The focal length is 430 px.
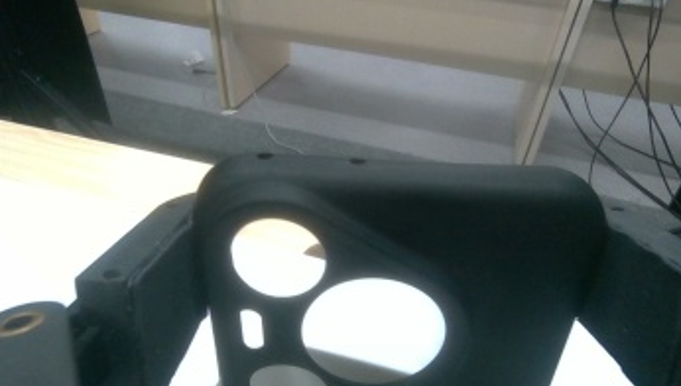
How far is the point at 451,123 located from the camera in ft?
5.809

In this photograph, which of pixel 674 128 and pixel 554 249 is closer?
pixel 554 249

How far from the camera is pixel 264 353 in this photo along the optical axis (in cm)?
9.1

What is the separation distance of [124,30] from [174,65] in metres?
0.523

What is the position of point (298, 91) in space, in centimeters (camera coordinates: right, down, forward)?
(-19.0, -45.7, 192.2)

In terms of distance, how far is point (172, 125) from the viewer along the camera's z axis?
166.3cm

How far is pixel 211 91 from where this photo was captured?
6.194ft

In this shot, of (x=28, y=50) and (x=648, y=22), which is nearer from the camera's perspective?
(x=648, y=22)

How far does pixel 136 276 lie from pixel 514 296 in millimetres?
68

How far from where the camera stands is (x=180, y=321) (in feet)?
0.267

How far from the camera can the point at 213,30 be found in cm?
155.3

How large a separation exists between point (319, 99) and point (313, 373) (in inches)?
72.55

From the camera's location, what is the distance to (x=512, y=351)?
88 millimetres

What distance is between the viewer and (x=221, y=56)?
1612 mm

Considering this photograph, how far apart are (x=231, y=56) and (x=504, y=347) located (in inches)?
66.81

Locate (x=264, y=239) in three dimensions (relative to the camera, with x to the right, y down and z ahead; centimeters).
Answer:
(-5.4, 3.3, 30.9)

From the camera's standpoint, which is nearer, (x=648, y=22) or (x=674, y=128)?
(x=648, y=22)

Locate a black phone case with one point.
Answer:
[394, 280]
